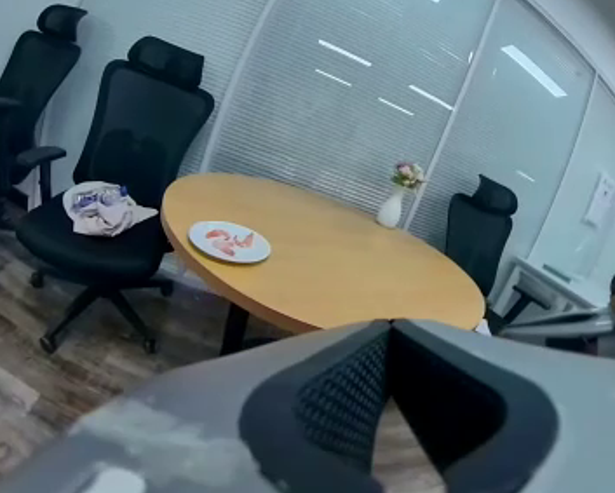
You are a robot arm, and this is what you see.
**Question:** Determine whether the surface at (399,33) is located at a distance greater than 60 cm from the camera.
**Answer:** Yes

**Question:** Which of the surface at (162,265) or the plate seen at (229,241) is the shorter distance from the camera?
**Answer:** It looks like the plate seen at (229,241) is nearer.

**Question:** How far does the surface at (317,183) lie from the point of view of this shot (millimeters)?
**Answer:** About 1257 mm from the camera.

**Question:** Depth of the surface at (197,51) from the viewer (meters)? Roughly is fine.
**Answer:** I'd say 1.01 m.

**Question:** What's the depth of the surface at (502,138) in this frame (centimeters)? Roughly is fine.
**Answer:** 114 cm from the camera.

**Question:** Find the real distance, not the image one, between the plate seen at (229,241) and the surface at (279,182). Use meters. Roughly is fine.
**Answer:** My estimate is 0.74 m.

